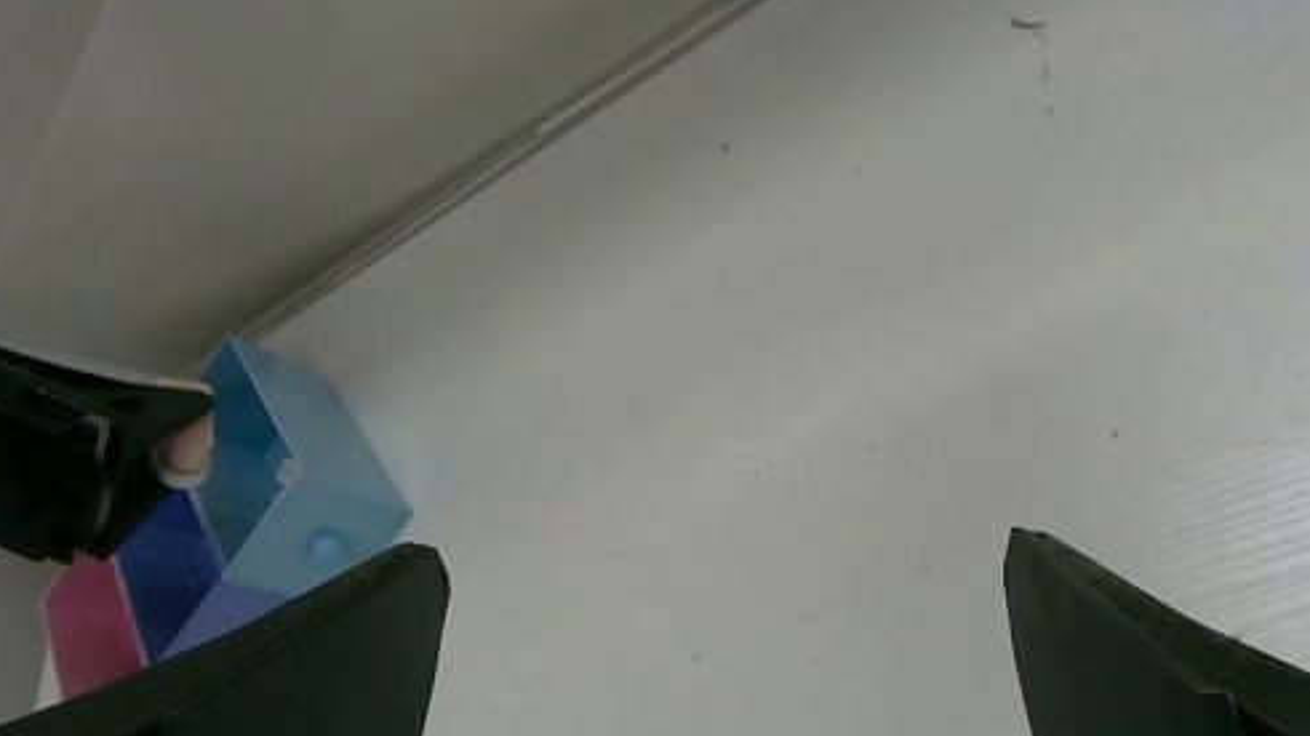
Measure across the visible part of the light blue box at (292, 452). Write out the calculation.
Actual size ≈ 9.8 cm
Opposite edges: (202, 508), (350, 418)
Apparent size = sqrt((350 - 202)^2 + (508 - 418)^2) = 173 px
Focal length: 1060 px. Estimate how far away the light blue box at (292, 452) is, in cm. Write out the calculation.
Depth = focal length * actual size / apparent size = 1060 * 9.8 / 173 = 60.0 cm
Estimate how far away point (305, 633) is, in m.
0.106
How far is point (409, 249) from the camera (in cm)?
71.3
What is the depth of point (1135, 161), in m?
0.421
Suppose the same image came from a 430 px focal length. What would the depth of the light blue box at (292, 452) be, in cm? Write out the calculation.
Depth = focal length * actual size / apparent size = 430 * 9.8 / 173 = 24.4 cm
